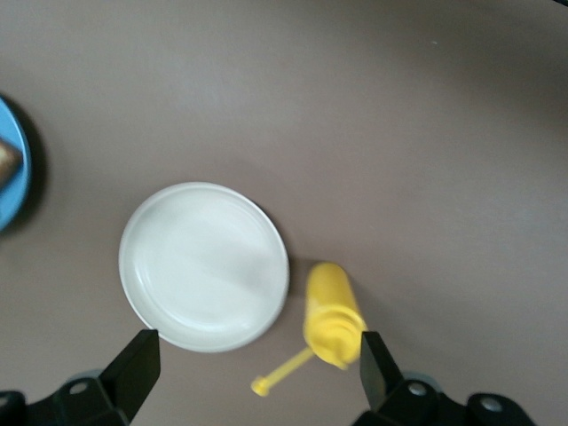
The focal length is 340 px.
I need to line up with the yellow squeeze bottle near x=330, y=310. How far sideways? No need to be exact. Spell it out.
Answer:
Right forty-seven millimetres
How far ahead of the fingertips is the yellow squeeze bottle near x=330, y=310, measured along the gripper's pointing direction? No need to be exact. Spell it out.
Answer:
One hundred five millimetres
